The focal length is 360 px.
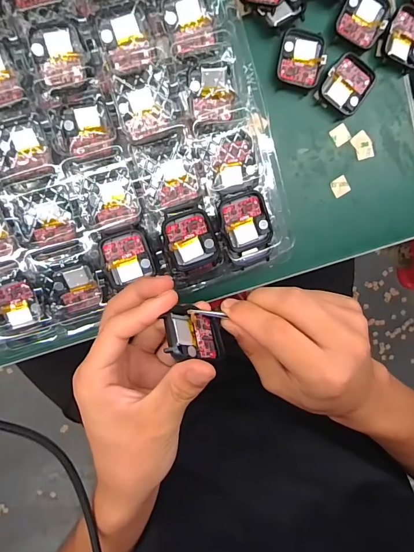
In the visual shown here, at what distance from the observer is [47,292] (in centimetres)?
28.3

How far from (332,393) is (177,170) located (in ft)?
0.630

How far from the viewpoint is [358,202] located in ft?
1.057

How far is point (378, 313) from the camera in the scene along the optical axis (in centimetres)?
113.5

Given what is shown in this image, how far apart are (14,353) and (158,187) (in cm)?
19.2

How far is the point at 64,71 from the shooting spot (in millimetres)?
267

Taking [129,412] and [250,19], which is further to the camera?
[250,19]

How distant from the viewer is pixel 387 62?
0.304 meters

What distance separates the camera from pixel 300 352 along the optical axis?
0.694 ft

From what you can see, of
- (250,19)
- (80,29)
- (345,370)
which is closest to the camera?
(345,370)

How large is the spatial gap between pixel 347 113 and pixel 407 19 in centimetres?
8.7

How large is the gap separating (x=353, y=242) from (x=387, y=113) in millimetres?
115

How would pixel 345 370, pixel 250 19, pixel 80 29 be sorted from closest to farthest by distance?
pixel 345 370
pixel 80 29
pixel 250 19

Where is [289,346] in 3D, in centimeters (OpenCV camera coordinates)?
(4.9, 4.2, 21.2)

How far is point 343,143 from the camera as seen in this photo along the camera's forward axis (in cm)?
31.3

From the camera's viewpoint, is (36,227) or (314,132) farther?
(314,132)

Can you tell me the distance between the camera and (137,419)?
0.720ft

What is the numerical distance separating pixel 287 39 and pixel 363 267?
0.925m

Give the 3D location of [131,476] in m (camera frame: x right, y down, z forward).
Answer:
(-0.047, 0.125, 0.221)

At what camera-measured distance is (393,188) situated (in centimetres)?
32.4

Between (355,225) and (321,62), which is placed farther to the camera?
(355,225)

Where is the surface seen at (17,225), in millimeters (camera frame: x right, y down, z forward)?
(-144, -38, 270)

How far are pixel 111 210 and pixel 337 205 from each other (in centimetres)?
19.8
